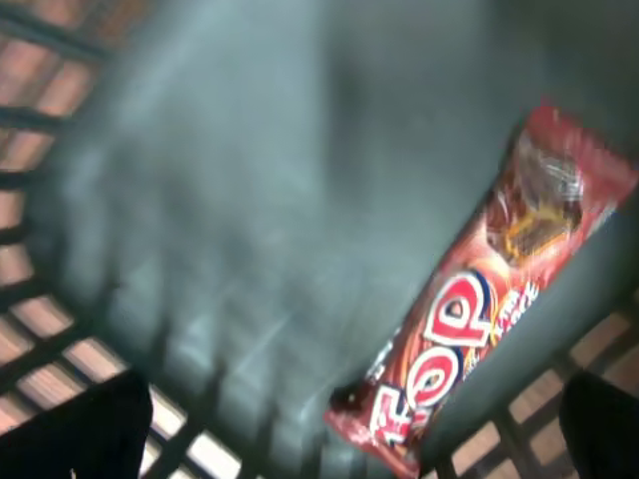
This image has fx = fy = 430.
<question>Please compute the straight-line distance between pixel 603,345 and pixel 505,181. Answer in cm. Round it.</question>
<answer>8</answer>
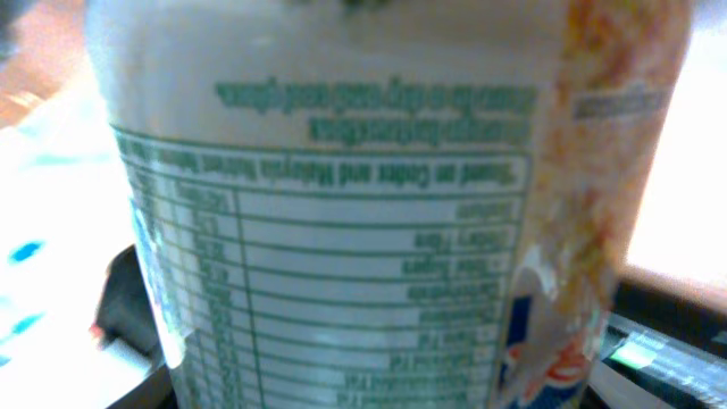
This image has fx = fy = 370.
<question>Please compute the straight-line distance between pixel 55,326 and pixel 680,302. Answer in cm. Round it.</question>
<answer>103</answer>
